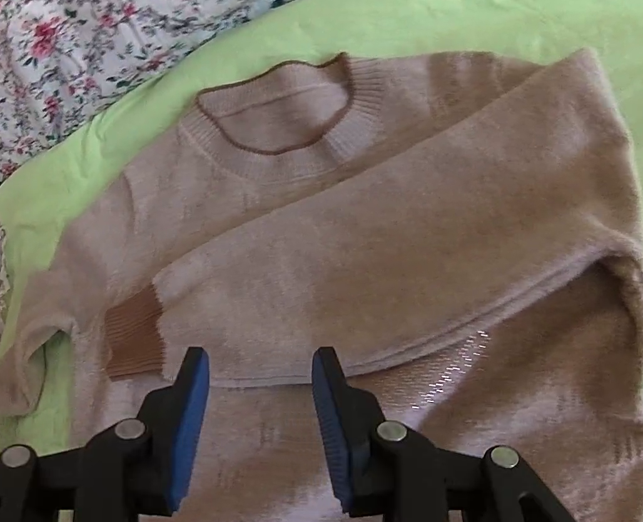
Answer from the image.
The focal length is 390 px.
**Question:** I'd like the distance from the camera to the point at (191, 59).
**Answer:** Approximately 319 mm.

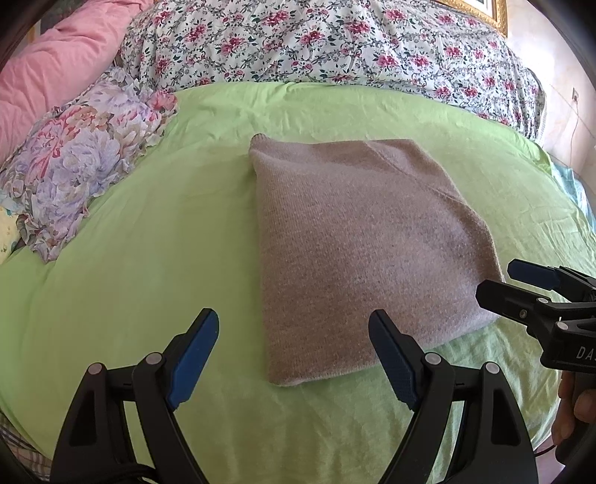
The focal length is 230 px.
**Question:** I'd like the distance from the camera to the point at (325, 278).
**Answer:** Approximately 162 mm.

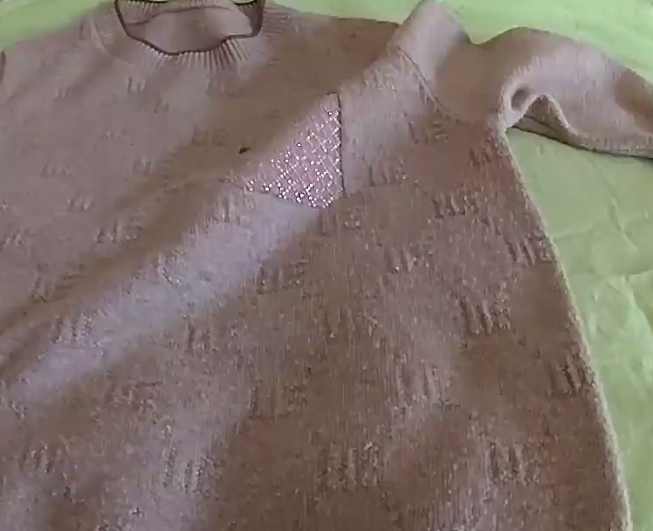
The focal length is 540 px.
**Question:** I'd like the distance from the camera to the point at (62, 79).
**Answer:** Approximately 419 mm.

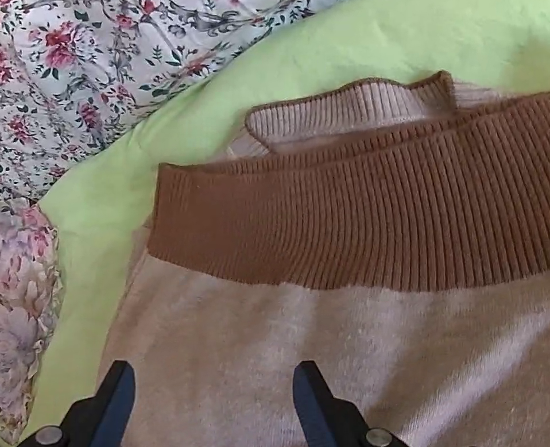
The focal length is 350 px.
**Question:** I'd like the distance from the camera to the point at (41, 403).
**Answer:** Approximately 420 mm.

